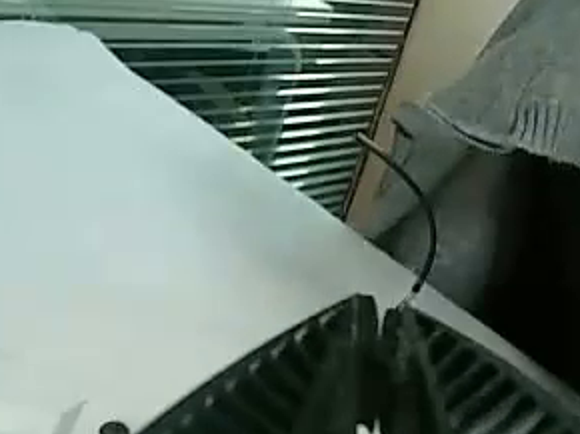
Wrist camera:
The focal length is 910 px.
How much distance separates the camera from the spot at pixel column 343, row 15 in meters? Answer: 1.7 m.
What distance is the spot at pixel column 185, row 87 from the camera at in meters? Answer: 1.5 m.
Straight-line distance, the spot at pixel column 69, row 103 to the spot at pixel column 333, row 129 in meters? Answer: 1.1 m.
Given 0.96 m, is the spot at pixel column 333, row 129 nearer the camera than that? Return a boolean. Answer: False
